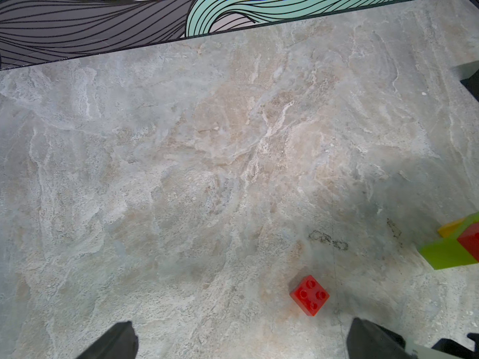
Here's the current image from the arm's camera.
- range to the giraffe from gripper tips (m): 0.305
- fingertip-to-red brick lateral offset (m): right: 0.083
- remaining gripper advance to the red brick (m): 0.130
